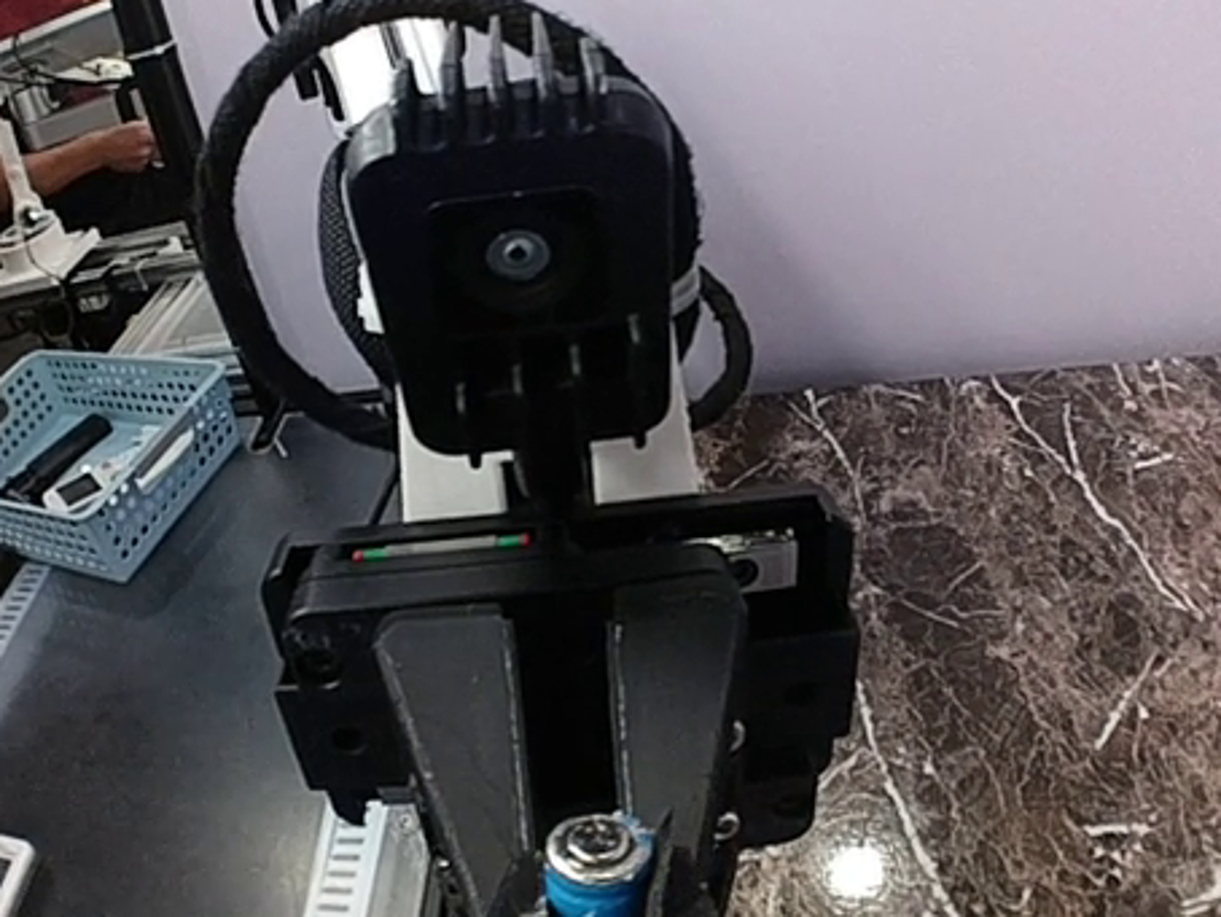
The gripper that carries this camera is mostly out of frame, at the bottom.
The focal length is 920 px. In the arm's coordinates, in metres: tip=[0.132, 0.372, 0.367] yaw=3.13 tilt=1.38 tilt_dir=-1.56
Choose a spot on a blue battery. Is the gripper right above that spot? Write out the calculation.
Blue battery: at (595, 853)
Where the gripper would land: (599, 886)
Offset right in the picture ~ 0.001 m
Offset up in the picture ~ -0.005 m, ignoring height (the point only appears above the landing spot because of the viewpoint)
Picture right, in the arm's axes = (cos(yaw), sin(yaw)) = (cos(3.13), sin(3.13)) = (-1.000, 0.012)
Picture up, in the arm's axes = (-sin(yaw), cos(yaw)) = (-0.012, -1.000)
Move = offset right * picture right + offset up * picture up = 0.001 * (-1.000, 0.012) + (-0.005) * (-0.012, -1.000) = (-0.001, 0.005) m
Target = tip + move = (0.132, 0.372) + (-0.001, 0.005) = (0.131, 0.377) m
Length of the move = sqrt((-0.001)**2 + 0.005**2) = 0.005 m
Lined up (within 0.02 m)? 0.005 < 0.02, so yes
